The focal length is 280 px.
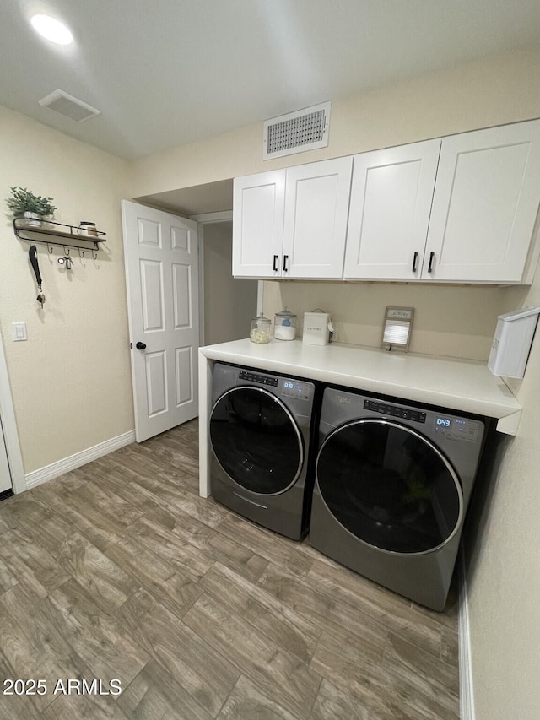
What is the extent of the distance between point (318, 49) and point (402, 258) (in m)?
0.97

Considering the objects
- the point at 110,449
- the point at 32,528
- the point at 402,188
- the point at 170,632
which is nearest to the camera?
the point at 170,632

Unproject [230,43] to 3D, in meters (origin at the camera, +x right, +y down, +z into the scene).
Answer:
(-0.17, -1.34, 1.18)

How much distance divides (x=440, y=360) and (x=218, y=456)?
4.81 ft

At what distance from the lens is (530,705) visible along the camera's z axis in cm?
60

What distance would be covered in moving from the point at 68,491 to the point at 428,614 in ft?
7.44

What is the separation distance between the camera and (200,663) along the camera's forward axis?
108cm

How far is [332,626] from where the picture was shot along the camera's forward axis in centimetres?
122

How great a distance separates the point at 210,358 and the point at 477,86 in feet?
5.95

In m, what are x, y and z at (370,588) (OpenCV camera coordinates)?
(0.50, 1.14, 1.39)

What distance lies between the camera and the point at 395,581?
4.39 feet

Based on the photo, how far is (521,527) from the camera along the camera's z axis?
0.83 meters

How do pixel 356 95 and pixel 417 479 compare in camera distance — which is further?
pixel 356 95

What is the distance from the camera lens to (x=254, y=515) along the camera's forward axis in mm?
1720

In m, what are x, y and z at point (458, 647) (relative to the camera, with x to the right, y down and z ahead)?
(0.78, 1.19, 1.16)

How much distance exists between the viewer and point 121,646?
3.65 ft

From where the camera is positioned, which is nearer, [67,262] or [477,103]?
[477,103]

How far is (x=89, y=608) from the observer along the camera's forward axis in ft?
4.08

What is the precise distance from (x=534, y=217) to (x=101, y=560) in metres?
2.60

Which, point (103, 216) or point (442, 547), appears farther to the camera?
point (103, 216)

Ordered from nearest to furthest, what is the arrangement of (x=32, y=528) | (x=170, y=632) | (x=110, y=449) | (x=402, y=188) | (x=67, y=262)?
(x=170, y=632)
(x=402, y=188)
(x=32, y=528)
(x=67, y=262)
(x=110, y=449)

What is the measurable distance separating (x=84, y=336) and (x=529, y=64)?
2920 mm

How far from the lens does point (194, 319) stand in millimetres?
2924
